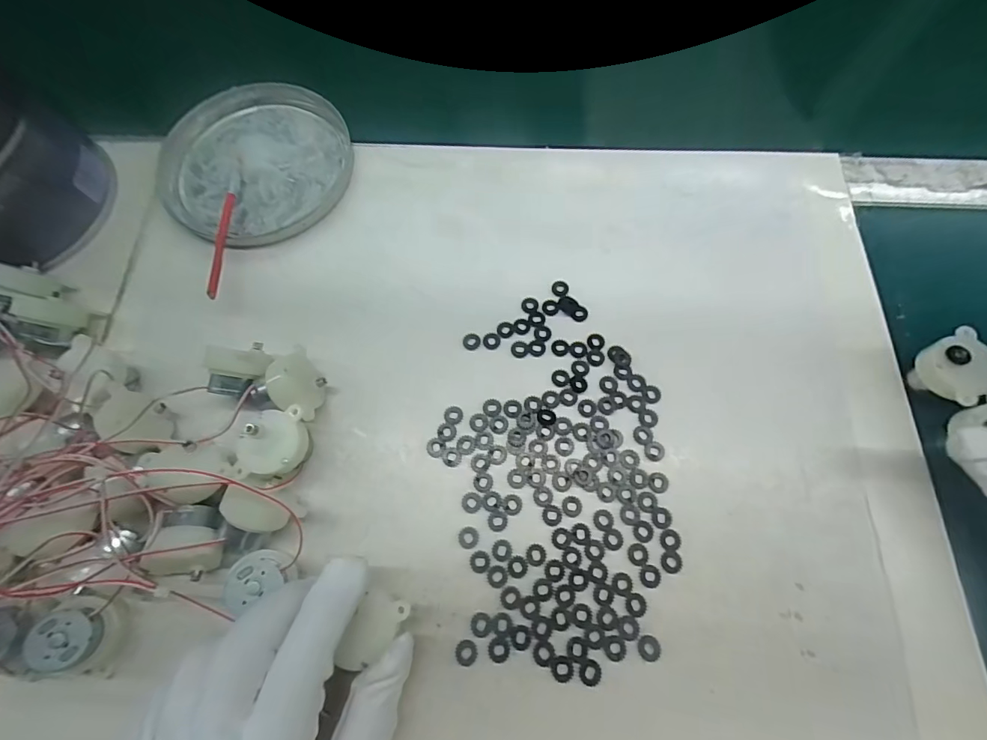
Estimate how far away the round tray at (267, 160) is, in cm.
31.1
